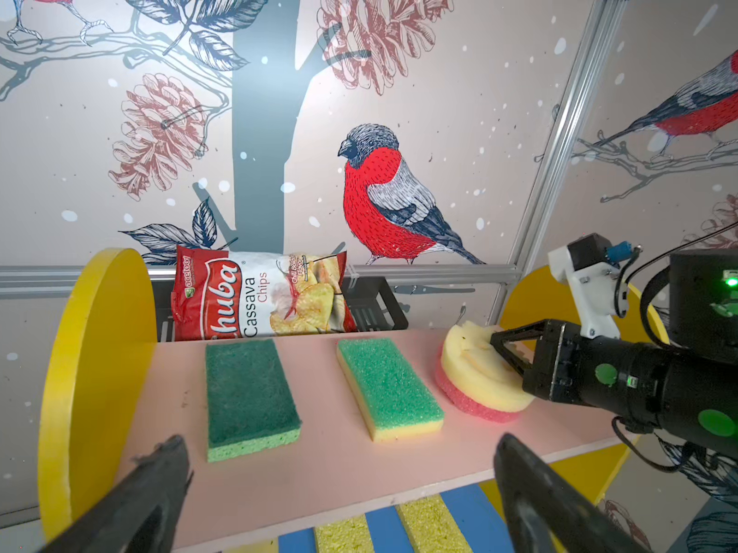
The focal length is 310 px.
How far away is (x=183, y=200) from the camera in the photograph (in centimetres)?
46.0

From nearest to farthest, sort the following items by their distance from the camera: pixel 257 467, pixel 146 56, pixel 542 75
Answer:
pixel 257 467, pixel 146 56, pixel 542 75

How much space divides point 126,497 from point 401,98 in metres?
0.609

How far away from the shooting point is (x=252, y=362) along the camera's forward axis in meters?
0.298

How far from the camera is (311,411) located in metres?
0.288

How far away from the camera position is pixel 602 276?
30.4 centimetres

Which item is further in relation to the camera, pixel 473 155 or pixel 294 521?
pixel 473 155

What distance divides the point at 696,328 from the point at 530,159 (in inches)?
23.20

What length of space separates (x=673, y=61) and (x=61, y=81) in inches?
36.08

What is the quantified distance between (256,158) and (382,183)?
23.7cm

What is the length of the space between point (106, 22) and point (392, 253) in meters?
0.551

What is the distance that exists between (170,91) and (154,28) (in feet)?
0.223

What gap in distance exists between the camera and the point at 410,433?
0.942 ft

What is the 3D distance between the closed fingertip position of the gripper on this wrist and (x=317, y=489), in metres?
0.166

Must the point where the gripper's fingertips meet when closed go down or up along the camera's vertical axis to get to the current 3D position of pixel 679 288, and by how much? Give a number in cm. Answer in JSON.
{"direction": "up", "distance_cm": 4.2}

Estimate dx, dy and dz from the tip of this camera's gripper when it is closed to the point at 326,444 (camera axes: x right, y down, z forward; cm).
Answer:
(-2.7, 8.3, 16.8)

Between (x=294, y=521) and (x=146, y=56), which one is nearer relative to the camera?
(x=294, y=521)

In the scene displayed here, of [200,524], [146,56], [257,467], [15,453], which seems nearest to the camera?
[200,524]

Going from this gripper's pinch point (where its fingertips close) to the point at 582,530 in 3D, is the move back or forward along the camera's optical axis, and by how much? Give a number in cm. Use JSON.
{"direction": "back", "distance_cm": 2.7}

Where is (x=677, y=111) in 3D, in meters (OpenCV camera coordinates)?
(0.501, -0.253, 0.556)

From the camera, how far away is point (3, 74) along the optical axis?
0.321 metres

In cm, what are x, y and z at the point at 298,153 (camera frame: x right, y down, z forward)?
(-12.2, -19.5, 51.3)

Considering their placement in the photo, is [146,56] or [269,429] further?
[146,56]

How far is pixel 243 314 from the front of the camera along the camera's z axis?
0.439 metres

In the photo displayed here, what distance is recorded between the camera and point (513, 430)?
1.075 feet

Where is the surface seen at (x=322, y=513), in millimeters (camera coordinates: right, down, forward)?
(-33, 152, 215)

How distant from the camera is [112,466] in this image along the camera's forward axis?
0.195 meters
